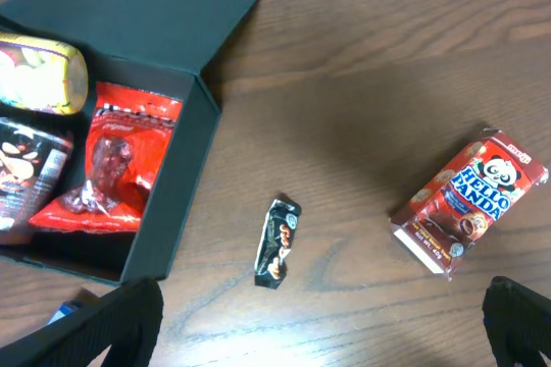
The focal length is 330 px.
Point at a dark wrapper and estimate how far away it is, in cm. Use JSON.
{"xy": [280, 227], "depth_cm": 31.3}
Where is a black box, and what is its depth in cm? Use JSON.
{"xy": [148, 42], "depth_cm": 29.0}
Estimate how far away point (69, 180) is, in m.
0.33
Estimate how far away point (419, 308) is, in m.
0.32
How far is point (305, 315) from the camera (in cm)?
31.8
